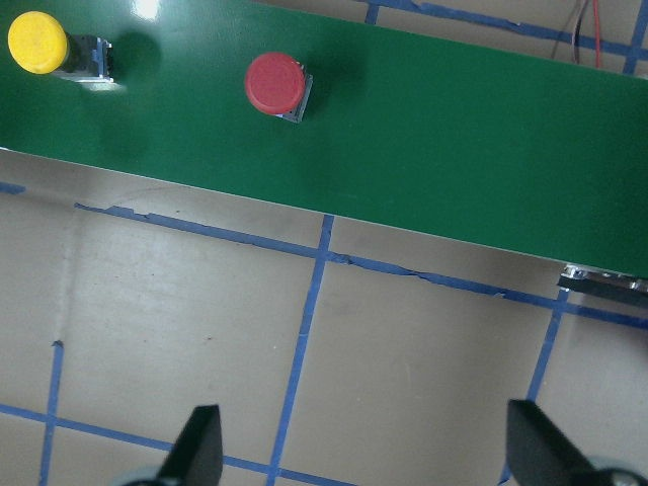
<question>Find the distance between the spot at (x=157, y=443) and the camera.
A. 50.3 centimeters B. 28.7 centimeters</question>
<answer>A. 50.3 centimeters</answer>
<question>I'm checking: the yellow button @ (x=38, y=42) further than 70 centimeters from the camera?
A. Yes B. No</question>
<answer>B. No</answer>
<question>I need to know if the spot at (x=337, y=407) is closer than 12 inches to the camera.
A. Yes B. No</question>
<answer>B. No</answer>
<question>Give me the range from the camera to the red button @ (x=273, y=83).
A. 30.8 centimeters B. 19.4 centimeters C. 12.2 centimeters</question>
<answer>A. 30.8 centimeters</answer>
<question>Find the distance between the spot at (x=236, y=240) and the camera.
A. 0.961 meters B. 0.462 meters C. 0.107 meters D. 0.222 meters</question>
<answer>B. 0.462 meters</answer>
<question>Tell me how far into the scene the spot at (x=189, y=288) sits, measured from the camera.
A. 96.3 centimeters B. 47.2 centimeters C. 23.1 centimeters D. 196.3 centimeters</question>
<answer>B. 47.2 centimeters</answer>
